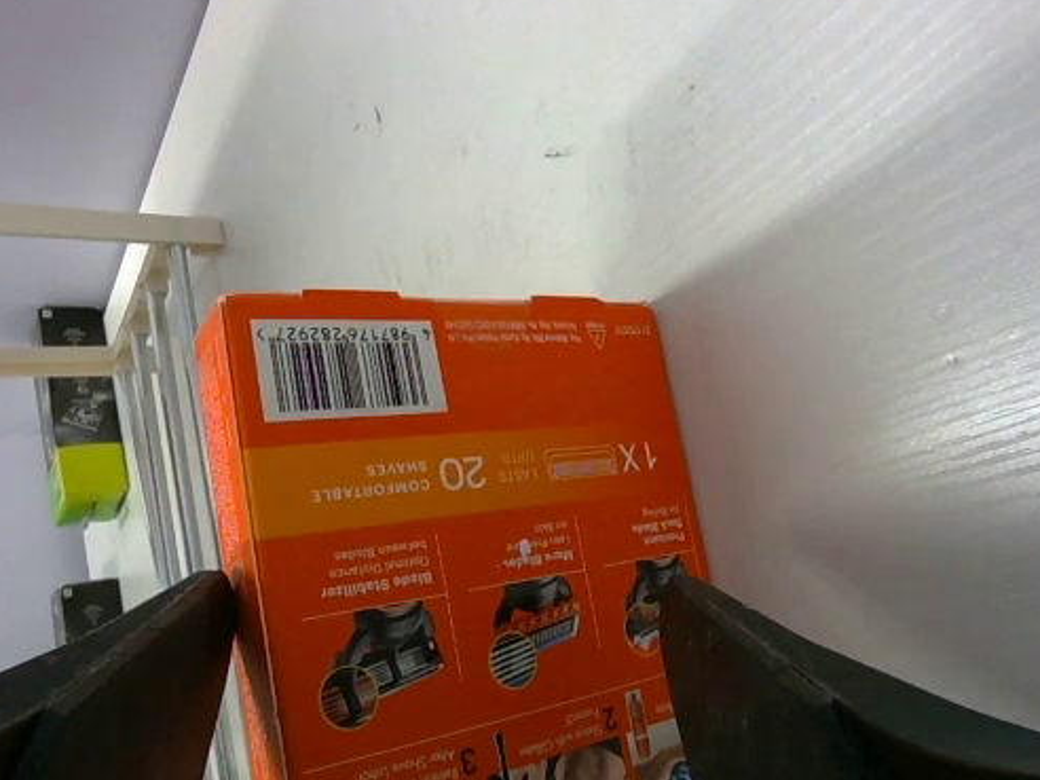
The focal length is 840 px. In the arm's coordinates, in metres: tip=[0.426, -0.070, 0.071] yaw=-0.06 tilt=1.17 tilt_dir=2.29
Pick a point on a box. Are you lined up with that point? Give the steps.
Box: at (457, 506)
Where the gripper would land if lowered straight down: (682, 536)
Error right in the image ~ 0.003 m
Error up in the image ~ 0.013 m
Image right, in the arm's axes = (cos(yaw), sin(yaw)) = (cos(-0.06), sin(-0.06)) = (0.998, -0.060)
Image up, in the arm's axes = (-sin(yaw), cos(yaw)) = (0.060, 0.998)
Move = error right * image right + error up * image up = 0.003 * (0.998, -0.060) + 0.013 * (0.060, 0.998) = (0.004, 0.013) m
Target = tip + move = (0.426, -0.070) + (0.004, 0.013) = (0.430, -0.057) m
Distance to move = sqrt(0.004**2 + 0.013**2) = 0.014 m
Lined up (within 0.02 m)? 0.014 < 0.02, so yes
